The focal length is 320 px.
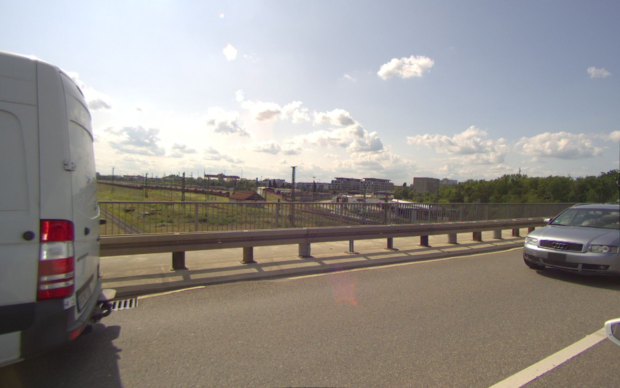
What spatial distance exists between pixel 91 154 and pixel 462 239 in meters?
10.5

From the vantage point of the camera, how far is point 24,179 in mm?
2307

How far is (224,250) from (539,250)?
672 cm

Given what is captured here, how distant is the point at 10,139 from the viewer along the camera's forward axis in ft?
7.48

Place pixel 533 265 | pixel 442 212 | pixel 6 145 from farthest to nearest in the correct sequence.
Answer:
pixel 442 212 → pixel 533 265 → pixel 6 145

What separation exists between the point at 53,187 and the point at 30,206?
0.61 feet

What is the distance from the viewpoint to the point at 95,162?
252 cm

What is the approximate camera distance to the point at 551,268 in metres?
6.88

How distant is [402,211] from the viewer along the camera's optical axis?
1266 cm

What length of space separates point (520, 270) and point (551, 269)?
730mm

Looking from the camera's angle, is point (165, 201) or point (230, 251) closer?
point (230, 251)

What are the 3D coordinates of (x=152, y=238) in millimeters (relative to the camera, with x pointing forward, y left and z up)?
(5374, 2703, -676)

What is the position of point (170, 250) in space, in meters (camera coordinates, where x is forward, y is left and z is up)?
(5.54, 2.46, -0.90)

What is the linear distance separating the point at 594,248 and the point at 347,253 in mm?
4728

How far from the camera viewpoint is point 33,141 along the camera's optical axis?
2.34m

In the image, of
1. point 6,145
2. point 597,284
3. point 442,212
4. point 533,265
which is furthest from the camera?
point 442,212

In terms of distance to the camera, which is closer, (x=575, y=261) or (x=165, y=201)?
(x=575, y=261)

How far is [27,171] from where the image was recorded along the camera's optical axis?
232 centimetres

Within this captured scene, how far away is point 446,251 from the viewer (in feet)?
28.2

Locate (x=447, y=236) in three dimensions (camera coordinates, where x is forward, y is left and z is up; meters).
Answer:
(9.87, -4.19, -1.18)

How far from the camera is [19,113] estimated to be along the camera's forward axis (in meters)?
2.31

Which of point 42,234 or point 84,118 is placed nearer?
point 42,234

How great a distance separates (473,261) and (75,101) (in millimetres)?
7937
